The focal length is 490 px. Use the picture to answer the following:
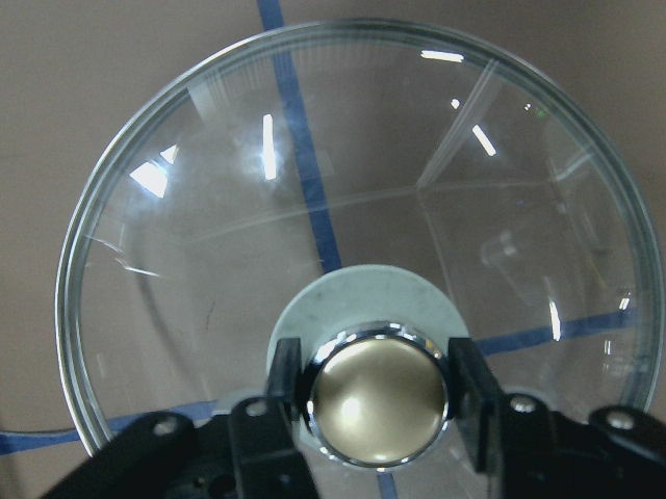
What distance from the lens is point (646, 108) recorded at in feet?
0.783

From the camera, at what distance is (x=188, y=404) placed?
266 mm

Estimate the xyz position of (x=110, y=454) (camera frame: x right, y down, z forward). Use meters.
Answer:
(-0.044, 0.040, 0.093)

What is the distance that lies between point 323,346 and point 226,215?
0.130 meters

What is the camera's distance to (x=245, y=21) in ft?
0.758

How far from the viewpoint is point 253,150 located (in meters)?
0.238

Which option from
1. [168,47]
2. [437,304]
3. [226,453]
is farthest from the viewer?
[168,47]

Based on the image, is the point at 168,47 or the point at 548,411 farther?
the point at 168,47

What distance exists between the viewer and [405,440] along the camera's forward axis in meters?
0.130

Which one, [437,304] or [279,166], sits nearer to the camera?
[437,304]

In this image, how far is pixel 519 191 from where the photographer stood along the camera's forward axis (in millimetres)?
242

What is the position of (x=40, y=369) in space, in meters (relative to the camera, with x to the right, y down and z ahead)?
(-0.161, 0.065, 0.259)

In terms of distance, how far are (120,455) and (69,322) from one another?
0.106m

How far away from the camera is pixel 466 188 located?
244 mm

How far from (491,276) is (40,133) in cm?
23.9

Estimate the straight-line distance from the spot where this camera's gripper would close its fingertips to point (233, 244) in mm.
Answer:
118

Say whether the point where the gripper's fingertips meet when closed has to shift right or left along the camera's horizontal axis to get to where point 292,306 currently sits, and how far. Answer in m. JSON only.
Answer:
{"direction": "left", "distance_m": 0.027}

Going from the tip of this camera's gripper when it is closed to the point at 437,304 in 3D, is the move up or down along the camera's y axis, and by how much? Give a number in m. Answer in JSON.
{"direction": "up", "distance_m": 0.021}

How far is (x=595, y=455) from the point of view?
0.327ft

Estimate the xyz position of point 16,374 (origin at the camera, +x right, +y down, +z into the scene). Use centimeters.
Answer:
(-17.3, 6.8, 25.8)

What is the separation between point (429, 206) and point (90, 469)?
191 millimetres

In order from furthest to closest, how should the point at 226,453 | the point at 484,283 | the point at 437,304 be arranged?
1. the point at 484,283
2. the point at 437,304
3. the point at 226,453

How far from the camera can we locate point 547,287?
0.253 metres

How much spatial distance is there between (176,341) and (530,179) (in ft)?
0.657

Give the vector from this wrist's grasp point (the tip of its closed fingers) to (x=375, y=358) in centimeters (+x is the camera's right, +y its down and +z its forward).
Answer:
(-0.3, -0.9, -3.0)

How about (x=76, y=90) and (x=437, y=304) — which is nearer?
(x=437, y=304)

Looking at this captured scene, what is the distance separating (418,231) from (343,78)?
0.275ft
